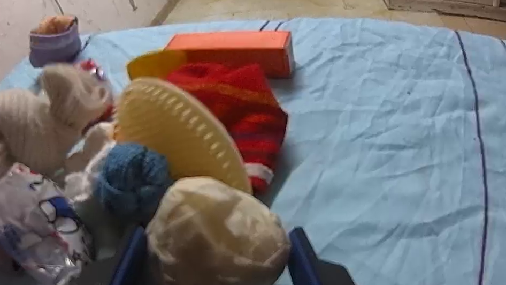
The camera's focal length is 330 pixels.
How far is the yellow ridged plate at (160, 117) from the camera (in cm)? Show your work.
True size ≈ 2.8 cm
Opposite edges: (169, 169), (208, 109)
Size in the image = √((208 - 169)² + (169 - 109)²) = 72 px
Depth = focal length × true size / size in the image = 330 × 2.8 / 72 = 12.8 cm
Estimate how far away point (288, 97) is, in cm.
20.0
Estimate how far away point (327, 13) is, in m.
1.694
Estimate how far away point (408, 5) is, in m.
1.531
